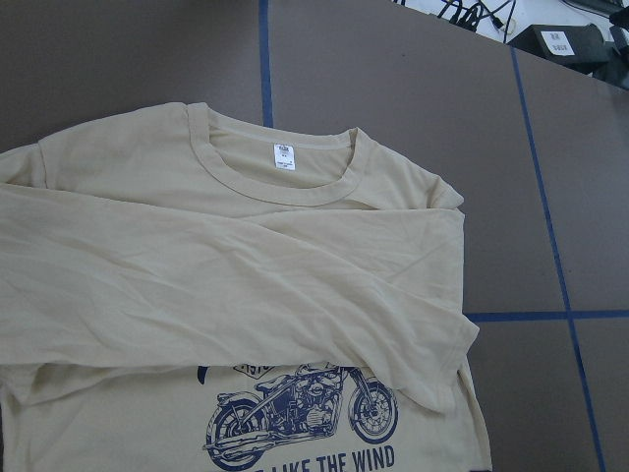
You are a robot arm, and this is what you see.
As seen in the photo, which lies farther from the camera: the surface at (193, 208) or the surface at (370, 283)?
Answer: The more distant is the surface at (370, 283).
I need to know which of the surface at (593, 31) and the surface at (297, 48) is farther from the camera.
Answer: That would be the surface at (593, 31).
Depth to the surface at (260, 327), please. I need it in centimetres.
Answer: Roughly 37.4 cm.
